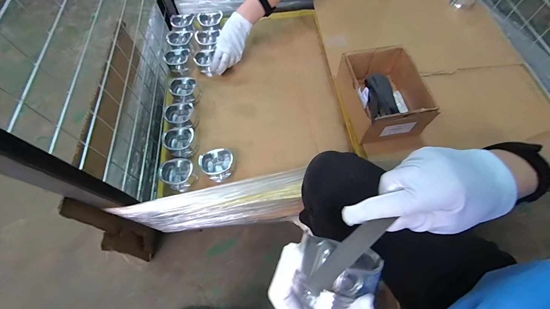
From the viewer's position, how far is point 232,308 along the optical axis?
734 mm

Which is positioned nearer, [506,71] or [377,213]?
[377,213]

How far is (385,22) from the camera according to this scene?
817 millimetres

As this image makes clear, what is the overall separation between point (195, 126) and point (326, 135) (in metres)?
0.348

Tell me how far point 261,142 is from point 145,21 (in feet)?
1.467

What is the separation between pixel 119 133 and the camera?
0.518m

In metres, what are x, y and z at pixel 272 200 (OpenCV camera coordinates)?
(-0.006, 0.104, 0.586)

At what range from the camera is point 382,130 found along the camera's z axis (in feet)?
1.855

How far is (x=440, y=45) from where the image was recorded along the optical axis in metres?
0.762

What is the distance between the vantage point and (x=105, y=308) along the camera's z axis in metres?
0.747

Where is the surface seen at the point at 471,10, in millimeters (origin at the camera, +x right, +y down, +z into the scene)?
(583, -429, 768)

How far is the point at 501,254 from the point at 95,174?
706 mm

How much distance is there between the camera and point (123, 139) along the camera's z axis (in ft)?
1.734

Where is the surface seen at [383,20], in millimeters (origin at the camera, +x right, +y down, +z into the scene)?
(345, -424, 819)

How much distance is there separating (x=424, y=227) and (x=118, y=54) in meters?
0.619

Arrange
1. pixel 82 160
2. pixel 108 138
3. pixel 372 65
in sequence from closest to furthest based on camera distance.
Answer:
1. pixel 82 160
2. pixel 108 138
3. pixel 372 65

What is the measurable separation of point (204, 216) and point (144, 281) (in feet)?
1.284

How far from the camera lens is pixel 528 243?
0.845m

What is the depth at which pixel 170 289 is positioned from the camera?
771mm

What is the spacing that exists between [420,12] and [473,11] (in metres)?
0.154

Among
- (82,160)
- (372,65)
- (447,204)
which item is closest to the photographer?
(447,204)

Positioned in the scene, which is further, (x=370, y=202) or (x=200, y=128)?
(x=200, y=128)

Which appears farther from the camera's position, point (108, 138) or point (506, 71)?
point (506, 71)
